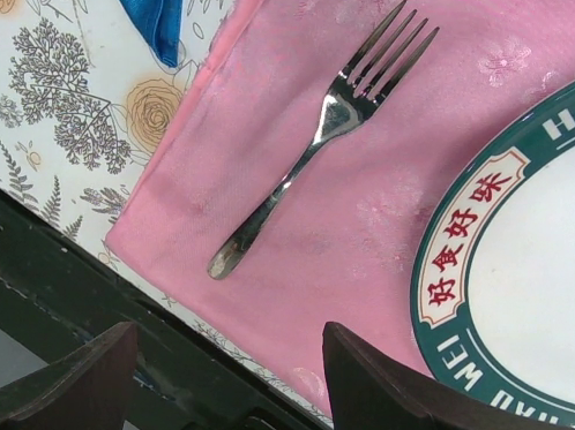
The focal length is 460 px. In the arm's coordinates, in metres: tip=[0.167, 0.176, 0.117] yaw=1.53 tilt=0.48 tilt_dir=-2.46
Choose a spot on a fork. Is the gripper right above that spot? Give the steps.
Fork: pixel (351, 104)
Spot straight below the gripper: (295, 219)
Error right in the image ≈ 0.022 m
Error up in the image ≈ 0.057 m
Image right, in the arm's axes = (cos(yaw), sin(yaw)) = (cos(1.53), sin(1.53)) = (0.041, 0.999)
Image up, in the arm's axes = (-sin(yaw), cos(yaw)) = (-0.999, 0.041)
Move = error right * image right + error up * image up = 0.022 * (0.041, 0.999) + 0.057 * (-0.999, 0.041) = (-0.056, 0.024) m
New position = tip + move = (0.167, 0.176) + (-0.056, 0.024) = (0.111, 0.200) m
Distance to move = sqrt((-0.056)^2 + 0.024^2) = 0.061 m
Lined up (within 0.02 m)? 0.061 >= 0.02, so no
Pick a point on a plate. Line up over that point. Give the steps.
Plate: pixel (507, 274)
Spot straight below the gripper: (295, 219)
Error right in the image ≈ 0.101 m
Error up in the image ≈ -0.013 m
Image right, in the arm's axes = (cos(yaw), sin(yaw)) = (cos(1.53), sin(1.53)) = (0.041, 0.999)
Image up, in the arm's axes = (-sin(yaw), cos(yaw)) = (-0.999, 0.041)
Move = error right * image right + error up * image up = 0.101 * (0.041, 0.999) + (-0.013) * (-0.999, 0.041) = (0.017, 0.100) m
New position = tip + move = (0.167, 0.176) + (0.017, 0.100) = (0.184, 0.276) m
Distance to move = sqrt(0.017^2 + 0.100^2) = 0.101 m
Lined up already (within 0.02 m)? 0.101 >= 0.02, so no
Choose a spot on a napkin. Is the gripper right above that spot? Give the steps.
Napkin: pixel (333, 254)
Spot straight below the gripper: (295, 219)
Error right in the image ≈ 0.021 m
Error up in the image ≈ -0.017 m
Image right, in the arm's axes = (cos(yaw), sin(yaw)) = (cos(1.53), sin(1.53)) = (0.041, 0.999)
Image up, in the arm's axes = (-sin(yaw), cos(yaw)) = (-0.999, 0.041)
Move = error right * image right + error up * image up = 0.021 * (0.041, 0.999) + (-0.017) * (-0.999, 0.041) = (0.018, 0.020) m
New position = tip + move = (0.167, 0.176) + (0.018, 0.020) = (0.185, 0.196) m
Distance to move = sqrt(0.018^2 + 0.020^2) = 0.027 m
Lined up (within 0.02 m)? 0.027 >= 0.02, so no
